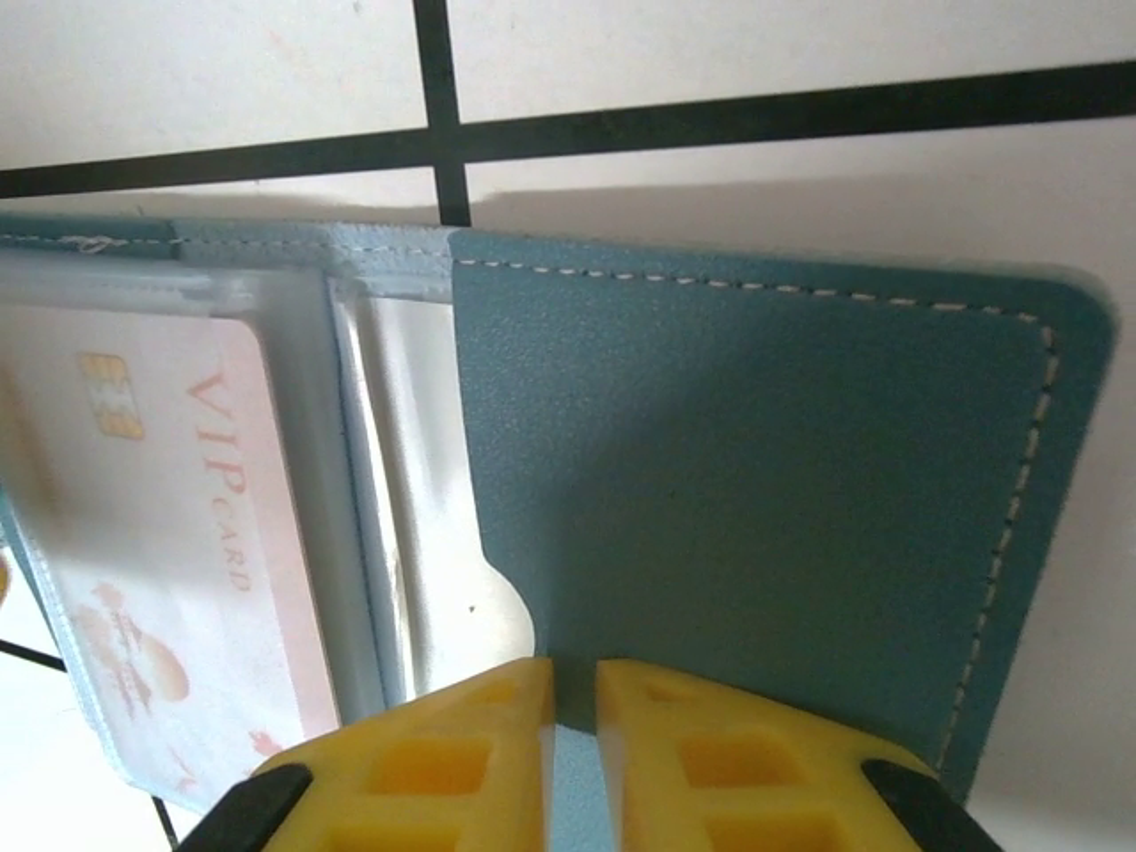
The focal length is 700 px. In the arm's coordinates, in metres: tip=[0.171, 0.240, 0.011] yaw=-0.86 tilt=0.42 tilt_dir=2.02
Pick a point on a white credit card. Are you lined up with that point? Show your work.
White credit card: at (144, 471)
Going straight down, the gripper lands at: (583, 692)
Error right in the image ≈ -0.055 m
Error up in the image ≈ 0.030 m
Image right, in the arm's axes = (cos(yaw), sin(yaw)) = (cos(-0.86), sin(-0.86)) = (0.652, -0.758)
Image up, in the arm's axes = (-sin(yaw), cos(yaw)) = (0.758, 0.652)
Move = error right × image right + error up × image up = -0.055 × (0.652, -0.758) + 0.030 × (0.758, 0.652) = (-0.013, 0.061) m
Target = tip + move = (0.171, 0.240) + (-0.013, 0.061) = (0.158, 0.301) m
Length of the move = √((-0.013)² + 0.061²) = 0.062 m
Lined up (within 0.02 m)? 0.062 ≥ 0.02, so no
